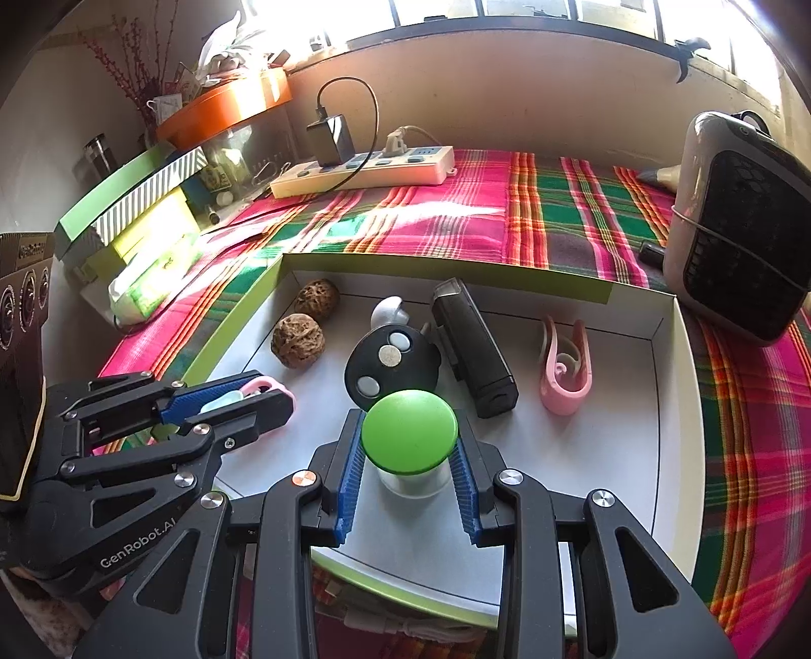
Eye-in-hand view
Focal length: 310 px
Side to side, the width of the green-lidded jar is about 3 centimetres.
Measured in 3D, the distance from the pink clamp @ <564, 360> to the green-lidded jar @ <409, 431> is 8 centimetres.
